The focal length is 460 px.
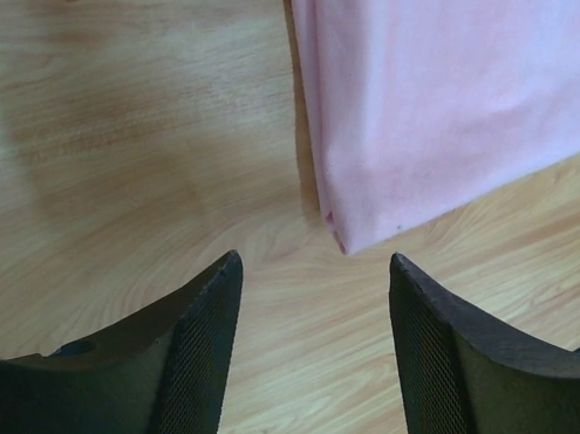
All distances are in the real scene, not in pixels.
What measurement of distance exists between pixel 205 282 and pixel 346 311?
0.10m

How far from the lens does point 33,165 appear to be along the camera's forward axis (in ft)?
0.42

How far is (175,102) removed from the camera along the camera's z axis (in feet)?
0.45

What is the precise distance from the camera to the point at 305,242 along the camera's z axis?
18.1cm

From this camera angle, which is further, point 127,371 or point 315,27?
point 315,27

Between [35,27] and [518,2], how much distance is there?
165mm

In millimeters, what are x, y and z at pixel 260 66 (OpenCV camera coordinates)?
(-9, -48, 145)

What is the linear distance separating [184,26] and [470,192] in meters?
0.12

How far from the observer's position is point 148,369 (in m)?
0.07

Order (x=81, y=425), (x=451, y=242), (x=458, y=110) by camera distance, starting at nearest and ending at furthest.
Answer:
1. (x=81, y=425)
2. (x=458, y=110)
3. (x=451, y=242)

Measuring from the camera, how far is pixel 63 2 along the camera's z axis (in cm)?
11.7

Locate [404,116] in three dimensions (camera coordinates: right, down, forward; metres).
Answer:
(0.041, -0.036, 0.161)

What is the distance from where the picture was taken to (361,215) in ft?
0.53

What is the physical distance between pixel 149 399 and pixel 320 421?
17.8 centimetres

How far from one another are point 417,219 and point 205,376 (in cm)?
10.3

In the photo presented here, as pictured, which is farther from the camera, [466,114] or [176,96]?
[466,114]

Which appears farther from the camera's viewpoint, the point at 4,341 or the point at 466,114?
the point at 466,114

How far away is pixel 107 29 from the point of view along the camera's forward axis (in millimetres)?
123

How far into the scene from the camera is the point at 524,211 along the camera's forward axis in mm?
236

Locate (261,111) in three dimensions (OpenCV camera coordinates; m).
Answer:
(-0.009, -0.035, 0.151)

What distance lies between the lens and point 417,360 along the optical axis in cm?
10.7

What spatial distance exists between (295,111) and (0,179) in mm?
89

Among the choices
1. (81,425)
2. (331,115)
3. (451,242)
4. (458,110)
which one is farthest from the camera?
(451,242)
